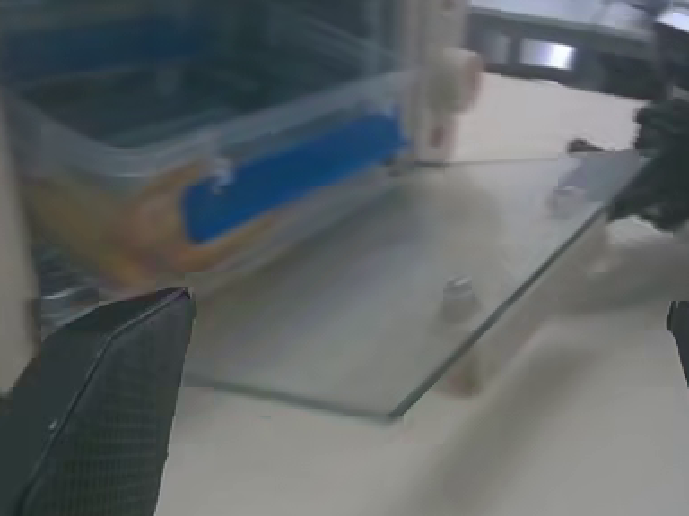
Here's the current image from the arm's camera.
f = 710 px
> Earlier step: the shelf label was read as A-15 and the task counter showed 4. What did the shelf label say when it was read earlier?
The shelf label said A-15.
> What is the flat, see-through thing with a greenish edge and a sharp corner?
a glass panel
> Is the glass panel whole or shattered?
whole
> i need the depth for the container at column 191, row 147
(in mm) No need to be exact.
252 mm
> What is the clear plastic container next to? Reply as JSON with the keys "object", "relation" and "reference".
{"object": "clear plastic container", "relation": "next to", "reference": "glass panel"}
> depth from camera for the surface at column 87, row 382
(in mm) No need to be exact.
69 mm
